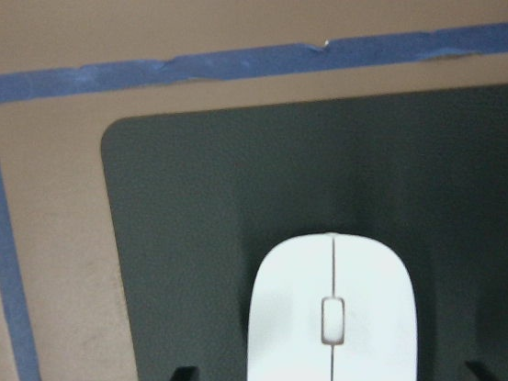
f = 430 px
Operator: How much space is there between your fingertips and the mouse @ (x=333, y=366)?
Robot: approx 0.018 metres
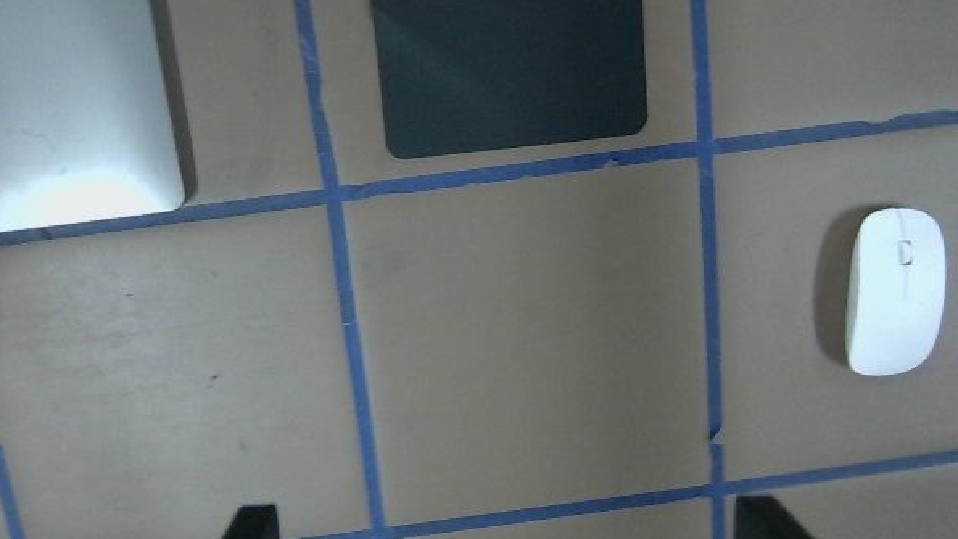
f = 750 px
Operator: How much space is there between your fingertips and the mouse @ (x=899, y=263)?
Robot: approx 0.424 metres
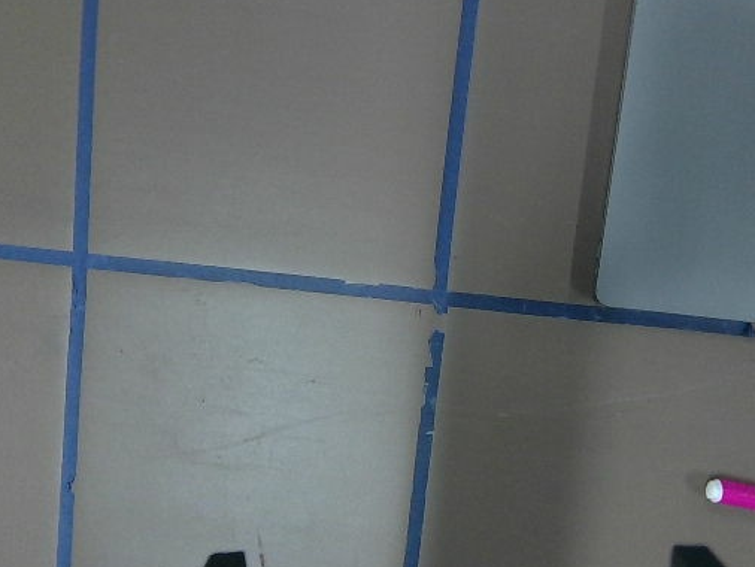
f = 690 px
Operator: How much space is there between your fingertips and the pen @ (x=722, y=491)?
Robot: approx 0.362 metres
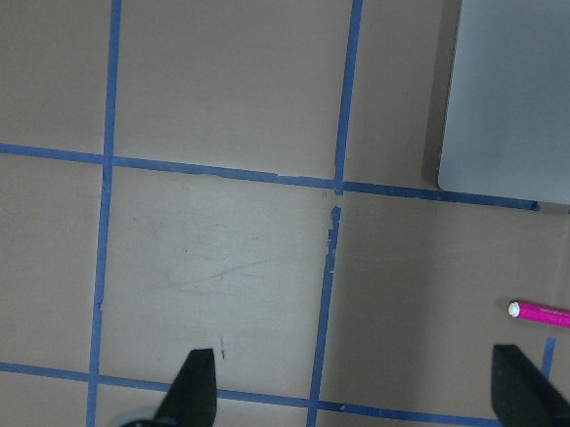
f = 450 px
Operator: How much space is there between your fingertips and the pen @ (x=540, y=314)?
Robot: approx 0.381 metres
